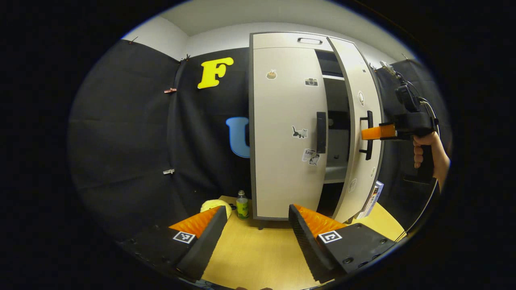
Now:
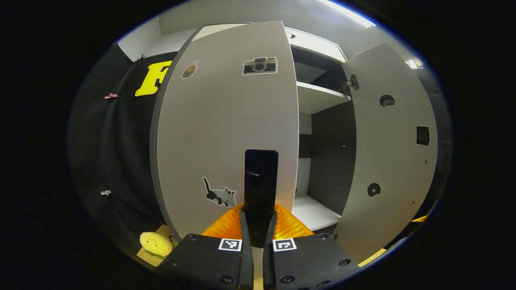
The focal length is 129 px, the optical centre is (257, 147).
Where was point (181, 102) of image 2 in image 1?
[279, 93]
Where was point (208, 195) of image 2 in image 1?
[296, 133]
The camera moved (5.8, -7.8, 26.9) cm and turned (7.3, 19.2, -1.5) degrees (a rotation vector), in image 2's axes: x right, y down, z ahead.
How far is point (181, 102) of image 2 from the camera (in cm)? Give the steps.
In image 1: (279, 93)
Lens distortion: too large to triangulate
Depth ~ 16.9 cm
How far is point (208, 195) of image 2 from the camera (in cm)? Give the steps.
In image 1: (296, 133)
Lens distortion: too large to triangulate
Depth ~ 17.0 cm
